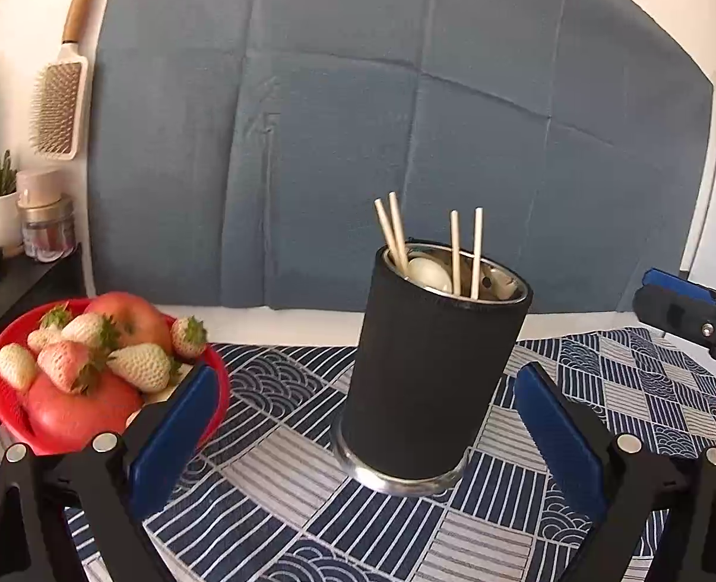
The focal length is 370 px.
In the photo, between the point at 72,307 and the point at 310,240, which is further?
the point at 310,240

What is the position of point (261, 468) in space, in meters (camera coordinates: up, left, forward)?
(-0.132, 0.071, 0.241)

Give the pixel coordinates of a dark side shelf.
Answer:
(28, 287)

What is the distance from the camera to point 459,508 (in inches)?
9.16

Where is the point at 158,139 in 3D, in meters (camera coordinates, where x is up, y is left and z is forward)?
(0.159, 0.218, 0.329)

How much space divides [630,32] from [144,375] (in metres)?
0.780

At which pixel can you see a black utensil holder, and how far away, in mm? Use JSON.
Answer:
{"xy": [426, 382], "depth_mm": 207}

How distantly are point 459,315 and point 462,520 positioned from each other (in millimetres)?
162

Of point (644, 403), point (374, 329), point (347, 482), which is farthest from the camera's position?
point (644, 403)

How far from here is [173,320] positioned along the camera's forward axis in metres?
0.259

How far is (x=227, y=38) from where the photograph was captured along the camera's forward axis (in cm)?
29.6

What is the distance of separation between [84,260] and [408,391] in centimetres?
41.2

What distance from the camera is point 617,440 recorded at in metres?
0.065

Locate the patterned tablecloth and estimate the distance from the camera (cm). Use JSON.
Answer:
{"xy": [307, 530], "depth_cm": 20.1}

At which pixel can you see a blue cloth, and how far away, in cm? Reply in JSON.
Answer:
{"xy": [396, 85], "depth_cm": 35.6}

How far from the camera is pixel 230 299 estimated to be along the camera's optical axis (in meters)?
0.431

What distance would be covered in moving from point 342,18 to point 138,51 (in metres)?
0.228

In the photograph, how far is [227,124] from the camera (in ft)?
1.117

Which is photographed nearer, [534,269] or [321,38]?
[321,38]

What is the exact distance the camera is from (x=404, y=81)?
355mm

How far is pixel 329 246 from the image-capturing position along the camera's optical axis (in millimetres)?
428
